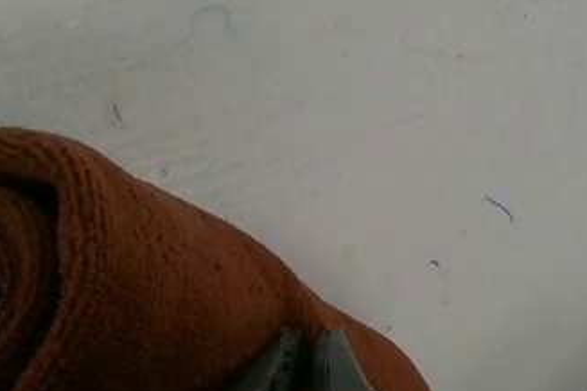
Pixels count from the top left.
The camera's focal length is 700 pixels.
[request] If you want to line up with the brown towel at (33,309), is it a left or a right move?
[reply] left
